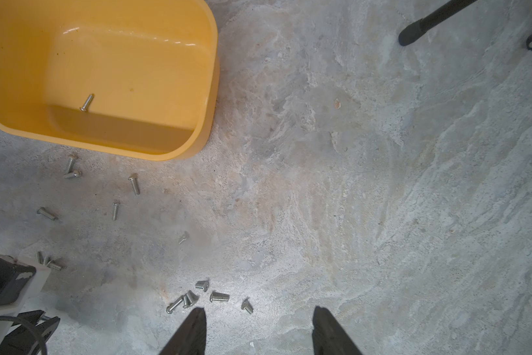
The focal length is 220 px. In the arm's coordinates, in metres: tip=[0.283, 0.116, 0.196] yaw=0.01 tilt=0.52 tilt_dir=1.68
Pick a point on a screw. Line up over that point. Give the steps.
Screw: pixel (41, 211)
Where the gripper would land: (268, 243)
Error right in the picture ≈ -0.306 m
Error up in the picture ≈ 0.038 m
Picture right, in the arm's axes = (cos(yaw), sin(yaw)) = (cos(0.01), sin(0.01)) = (1.000, 0.010)
Picture up, in the arm's axes = (-sin(yaw), cos(yaw)) = (-0.010, 1.000)
Move = error right × picture right + error up × picture up = -0.306 × (1.000, 0.010) + 0.038 × (-0.010, 1.000) = (-0.306, 0.035) m
Goal = tip + move = (0.283, 0.116) + (-0.306, 0.035) = (-0.023, 0.151) m
Distance to move = √((-0.306)² + 0.035²) = 0.308 m
Lined up already (within 0.02 m)? 0.308 ≥ 0.02, so no
